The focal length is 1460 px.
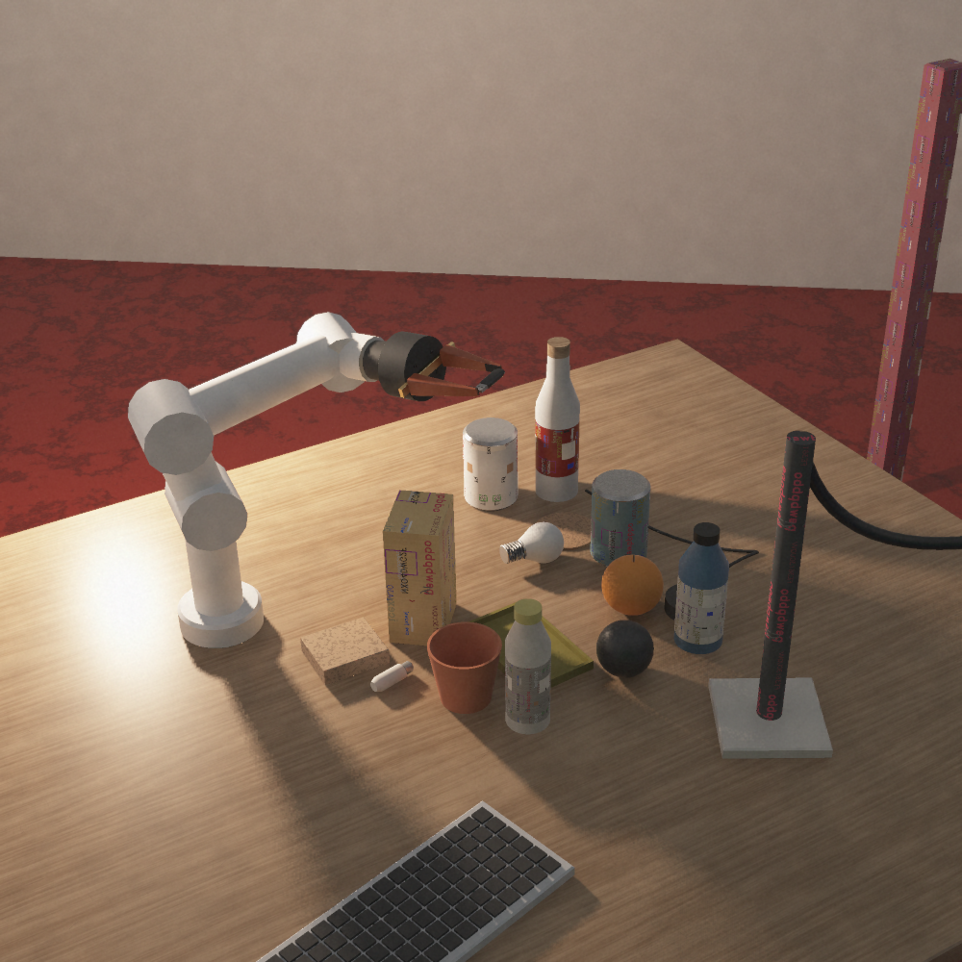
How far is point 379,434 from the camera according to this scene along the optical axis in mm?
2184

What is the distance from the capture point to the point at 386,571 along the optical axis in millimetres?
1705

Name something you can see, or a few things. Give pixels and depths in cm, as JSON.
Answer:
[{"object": "cup", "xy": [465, 652], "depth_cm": 168.2}, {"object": "ball", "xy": [624, 648], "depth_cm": 165.9}]

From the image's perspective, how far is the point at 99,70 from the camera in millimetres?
3973

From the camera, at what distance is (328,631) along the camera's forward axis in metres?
1.746

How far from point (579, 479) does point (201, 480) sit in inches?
24.28

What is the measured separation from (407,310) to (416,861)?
2.659 m

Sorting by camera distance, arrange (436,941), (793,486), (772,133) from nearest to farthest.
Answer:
(436,941), (793,486), (772,133)

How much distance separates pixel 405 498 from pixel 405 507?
19 millimetres

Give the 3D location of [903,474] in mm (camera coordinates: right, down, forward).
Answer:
(929, -14, 3213)

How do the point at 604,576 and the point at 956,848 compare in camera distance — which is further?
the point at 604,576

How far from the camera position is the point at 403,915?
54.48 inches

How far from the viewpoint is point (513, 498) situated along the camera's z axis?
6.578 feet

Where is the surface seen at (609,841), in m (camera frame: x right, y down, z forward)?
(0.130, 0.365, 1.483)

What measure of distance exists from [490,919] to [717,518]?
766mm

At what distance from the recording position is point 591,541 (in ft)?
6.213

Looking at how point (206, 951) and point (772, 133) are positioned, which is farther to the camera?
point (772, 133)

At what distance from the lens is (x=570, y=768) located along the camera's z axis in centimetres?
157.3
